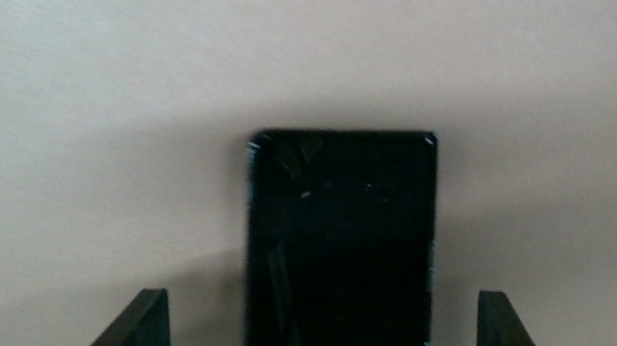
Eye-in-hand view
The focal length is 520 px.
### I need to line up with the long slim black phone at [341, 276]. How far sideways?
0.5cm to the right.

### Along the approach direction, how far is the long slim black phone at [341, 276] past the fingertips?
1.3cm.

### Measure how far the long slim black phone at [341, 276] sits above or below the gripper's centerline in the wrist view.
0.3cm up.

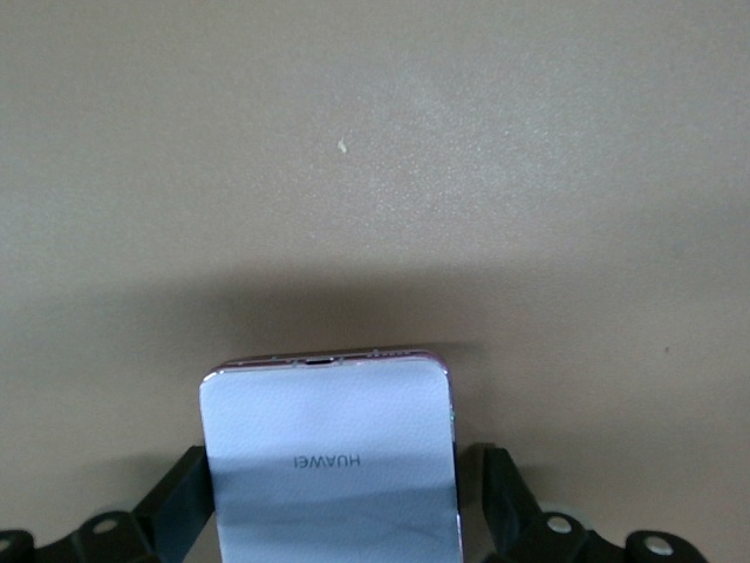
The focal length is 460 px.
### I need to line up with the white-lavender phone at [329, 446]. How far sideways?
0.3cm to the left.

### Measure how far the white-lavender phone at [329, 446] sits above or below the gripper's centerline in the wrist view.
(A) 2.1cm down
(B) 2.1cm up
(B)

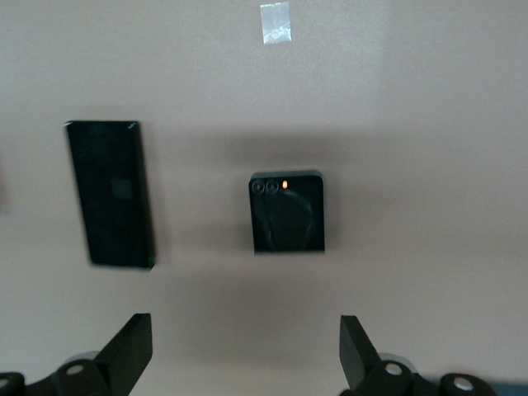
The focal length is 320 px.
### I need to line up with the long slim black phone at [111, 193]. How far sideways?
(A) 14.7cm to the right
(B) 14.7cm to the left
(B)

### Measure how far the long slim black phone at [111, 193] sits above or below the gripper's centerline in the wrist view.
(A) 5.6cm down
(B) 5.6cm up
(B)

